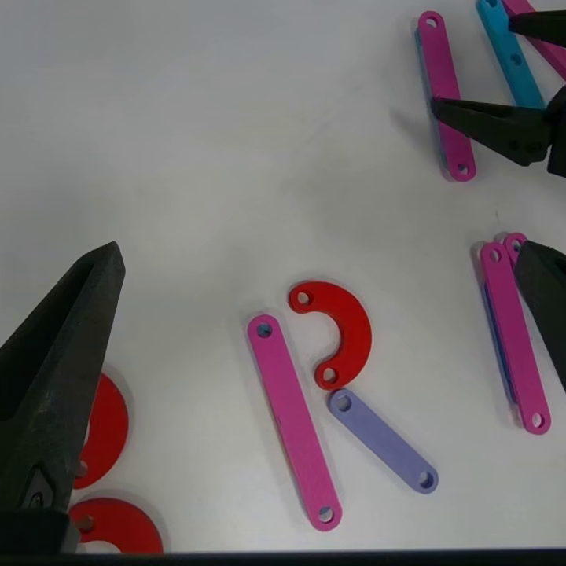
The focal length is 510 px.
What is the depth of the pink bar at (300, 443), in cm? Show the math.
True size ~ 13.1 cm
Edges: (259, 316), (329, 530)
Size in pixels = sqrt((329 - 259)**2 + (530 - 316)**2) = 225 px
Distance = focal length * true size / size in pixels = 510 * 13.1 / 225 = 29.7 cm
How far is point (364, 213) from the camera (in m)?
0.345
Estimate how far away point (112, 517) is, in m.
0.274
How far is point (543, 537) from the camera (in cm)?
32.8
